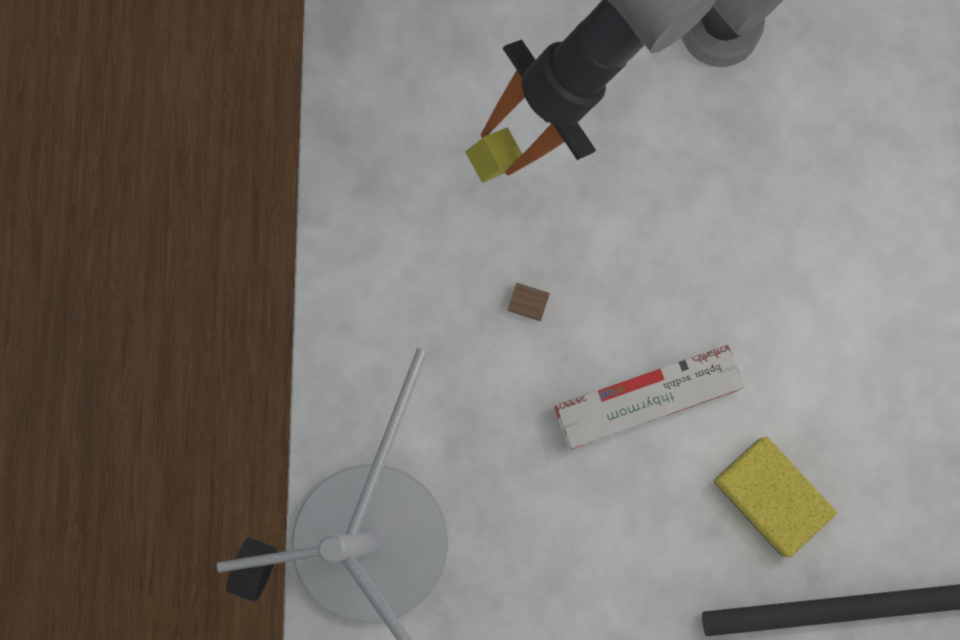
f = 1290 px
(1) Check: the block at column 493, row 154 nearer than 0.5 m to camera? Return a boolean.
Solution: false
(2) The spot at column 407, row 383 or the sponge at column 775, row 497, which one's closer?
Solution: The spot at column 407, row 383 is the nearer one.
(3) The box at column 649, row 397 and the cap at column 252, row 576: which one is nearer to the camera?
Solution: Looks like the cap.
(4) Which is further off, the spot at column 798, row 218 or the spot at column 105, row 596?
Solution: I'd go with the spot at column 105, row 596.
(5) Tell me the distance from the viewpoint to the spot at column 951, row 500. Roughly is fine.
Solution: Looks like 1.3 m.
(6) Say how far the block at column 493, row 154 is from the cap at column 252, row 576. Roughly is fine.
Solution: roughly 0.4 m
